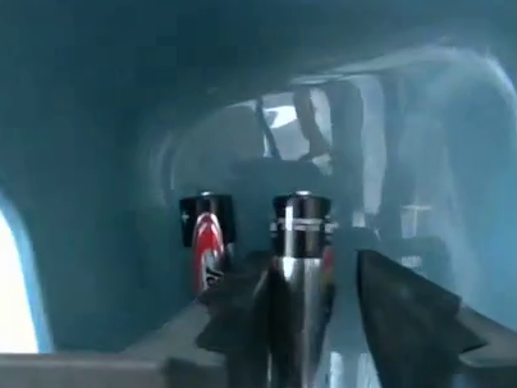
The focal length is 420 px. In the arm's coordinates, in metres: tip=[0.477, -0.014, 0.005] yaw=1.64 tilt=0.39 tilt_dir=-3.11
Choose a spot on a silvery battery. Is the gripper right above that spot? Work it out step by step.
Silvery battery: at (300, 283)
Spot straight below the gripper: (320, 270)
Gap right in the image ≈ -0.006 m
Gap up in the image ≈ -0.001 m
Image right, in the arm's axes = (cos(yaw), sin(yaw)) = (cos(1.64), sin(1.64)) = (-0.069, 0.998)
Image up, in the arm's axes = (-sin(yaw), cos(yaw)) = (-0.998, -0.069)
Move = gap right × image right + gap up × image up = -0.006 × (-0.069, 0.998) + (-0.001) × (-0.998, -0.069) = (0.001, -0.006) m
Target = tip + move = (0.477, -0.014) + (0.001, -0.006) = (0.478, -0.020) m
Distance to move = √(0.001² + (-0.006)²) = 0.006 m
Lined up (within 0.02 m)? 0.006 < 0.02, so yes
